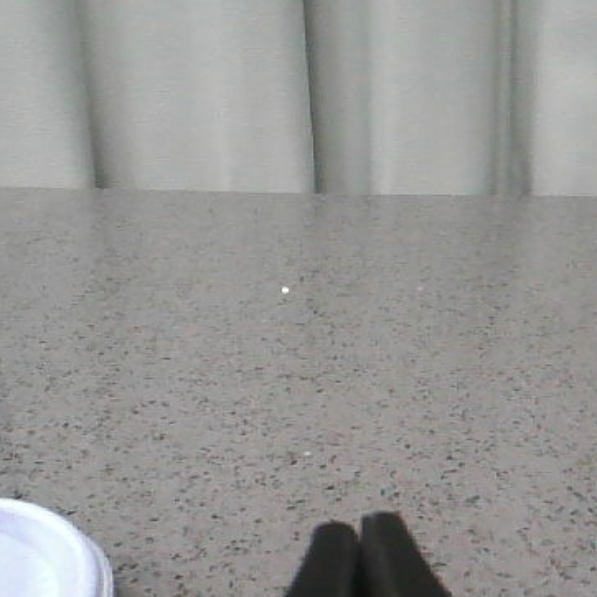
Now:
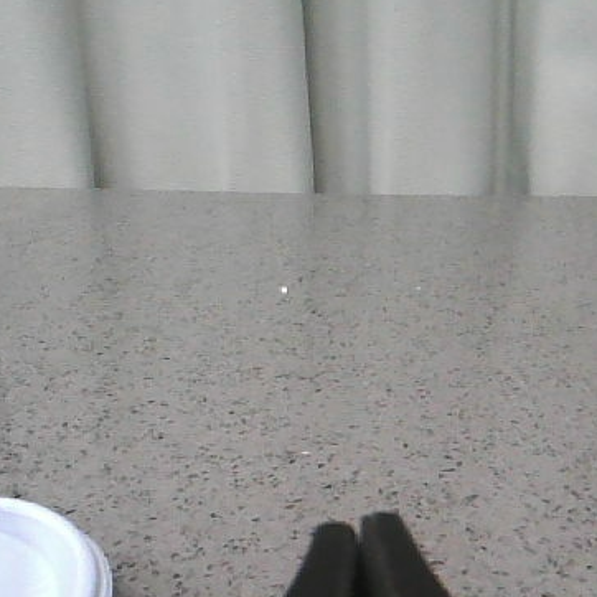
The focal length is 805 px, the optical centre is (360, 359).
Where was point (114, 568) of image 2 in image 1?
[115, 569]
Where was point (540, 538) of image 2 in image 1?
[542, 540]
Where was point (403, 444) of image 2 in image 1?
[405, 445]
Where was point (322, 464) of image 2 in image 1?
[324, 465]
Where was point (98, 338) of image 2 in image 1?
[99, 338]
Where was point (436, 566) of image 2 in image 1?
[438, 568]
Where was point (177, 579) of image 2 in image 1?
[178, 581]
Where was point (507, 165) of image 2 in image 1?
[508, 166]
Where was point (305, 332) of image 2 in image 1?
[307, 332]
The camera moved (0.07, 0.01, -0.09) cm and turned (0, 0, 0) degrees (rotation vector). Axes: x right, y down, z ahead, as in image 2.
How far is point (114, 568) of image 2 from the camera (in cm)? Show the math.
In image 1: (115, 569)
Lens distortion: small
Corrected for the turn = (115, 569) rotated by (0, 0, 0) degrees = (115, 569)
Parallax in x = 115 - 114 = 1 px, too small to triangulate
Depth: about 23.3 cm
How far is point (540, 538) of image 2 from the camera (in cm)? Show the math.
In image 1: (542, 540)
Lens distortion: small
Corrected for the turn = (542, 540) rotated by (0, 0, 0) degrees = (542, 540)
Parallax in x = 542 - 540 = 2 px, too small to triangulate
Depth: about 24.8 cm
